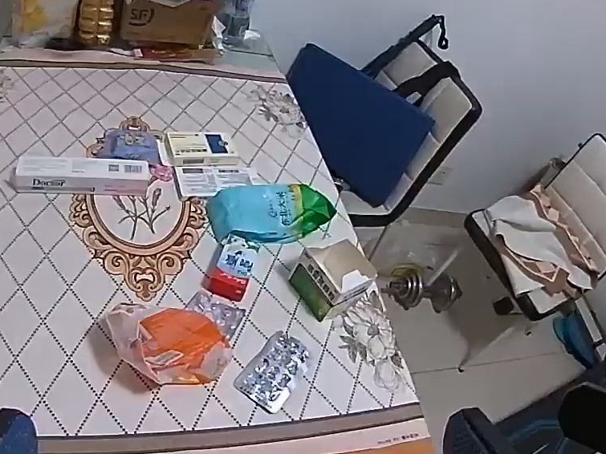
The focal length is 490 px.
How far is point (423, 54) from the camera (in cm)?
125.8
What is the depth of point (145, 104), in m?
0.906
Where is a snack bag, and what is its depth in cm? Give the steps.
Position in the image: (178, 347)
Edges: (112, 340), (231, 352)
Apparent size = √((231 - 112)² + (352 - 340)²) = 120 px
Actual size ≈ 13.8 cm
Distance from the camera = focal length × actual size / apparent size = 490 × 13.8 / 120 = 56.4 cm
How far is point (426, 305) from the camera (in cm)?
179.9
